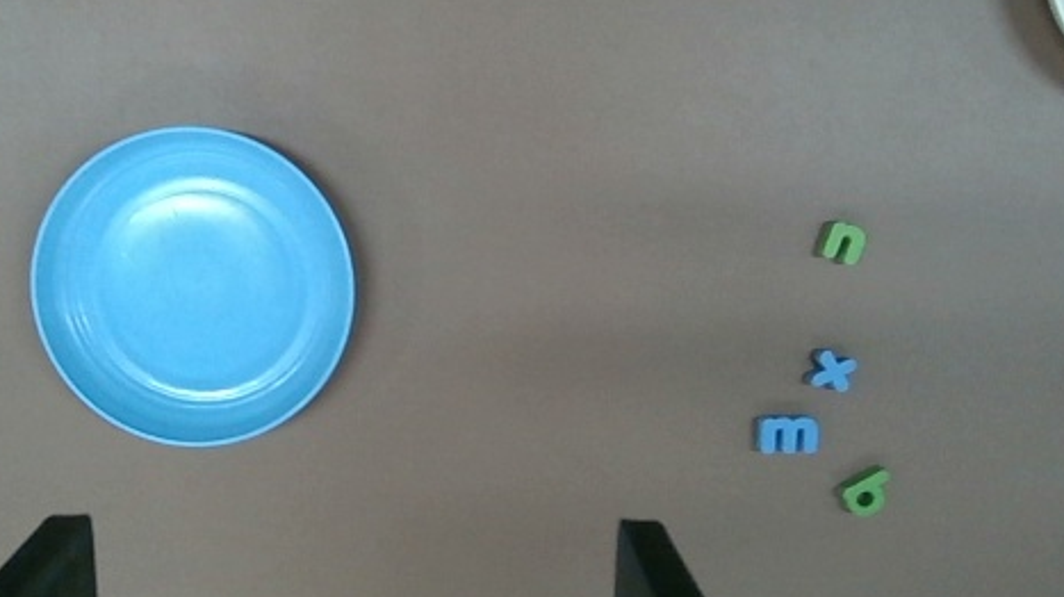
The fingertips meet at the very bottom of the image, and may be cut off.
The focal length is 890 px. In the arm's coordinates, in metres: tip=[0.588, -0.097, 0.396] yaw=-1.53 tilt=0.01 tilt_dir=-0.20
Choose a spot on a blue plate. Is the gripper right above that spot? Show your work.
Blue plate: pixel (192, 265)
Going straight down, the gripper lands at: (394, 282)
Offset right in the image ≈ -0.129 m
Offset up in the image ≈ 0.014 m
Image right, in the arm's axes = (cos(yaw), sin(yaw)) = (cos(-1.53), sin(-1.53)) = (0.041, -0.999)
Image up, in the arm's axes = (-sin(yaw), cos(yaw)) = (0.999, 0.041)
Move = offset right * image right + offset up * image up = -0.129 * (0.041, -0.999) + 0.014 * (0.999, 0.041) = (0.009, 0.129) m
New position = tip + move = (0.588, -0.097) + (0.009, 0.129) = (0.597, 0.032) m
Distance to move = sqrt(0.009^2 + 0.129^2) = 0.129 m
Lined up (within 0.02 m)? 0.129 >= 0.02, so no
